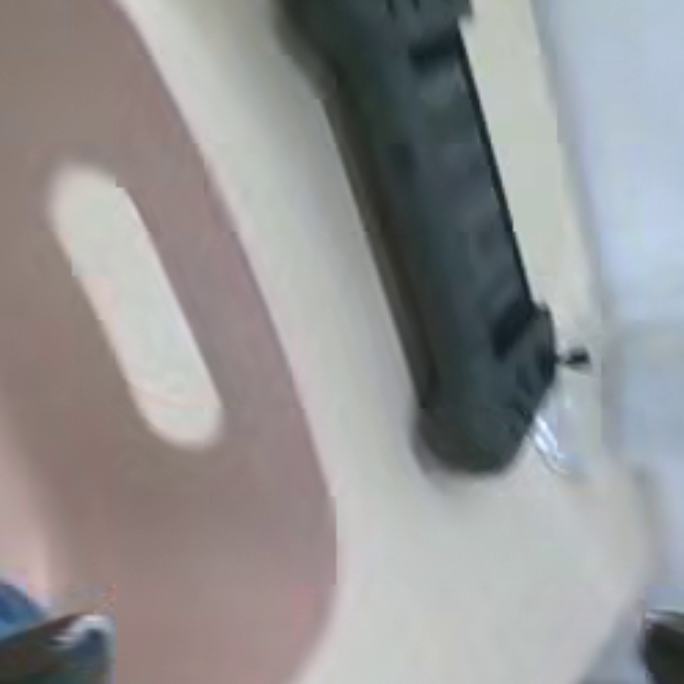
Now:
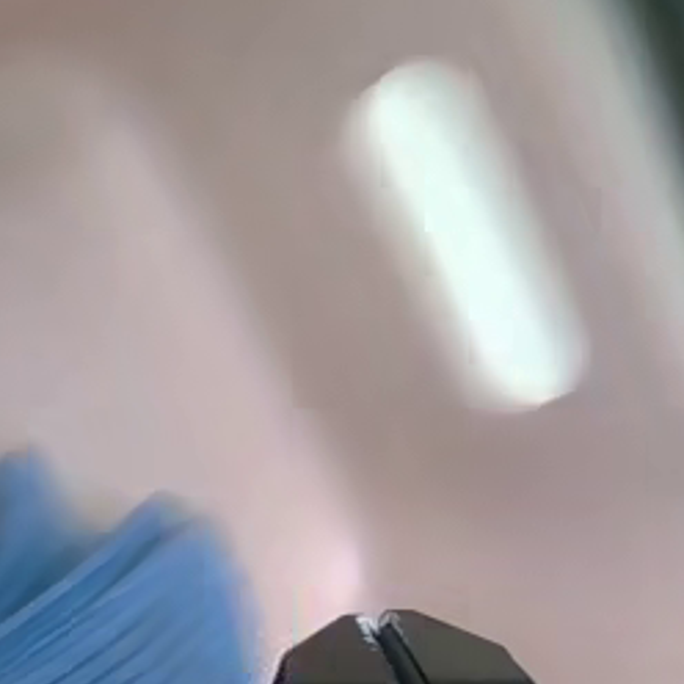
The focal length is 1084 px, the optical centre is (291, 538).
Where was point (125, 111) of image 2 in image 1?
out of view
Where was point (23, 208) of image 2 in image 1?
out of view
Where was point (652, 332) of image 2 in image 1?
[279, 398]
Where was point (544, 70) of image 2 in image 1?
[195, 191]
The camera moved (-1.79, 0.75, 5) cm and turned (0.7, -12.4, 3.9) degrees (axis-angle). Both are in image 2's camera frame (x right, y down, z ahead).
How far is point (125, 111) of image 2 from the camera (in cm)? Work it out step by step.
In image 1: out of view, so can't triangulate
Depth by eye: about 21.3 cm
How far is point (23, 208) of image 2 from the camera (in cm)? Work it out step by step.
In image 1: out of view, so can't triangulate
Depth by eye: about 20.4 cm
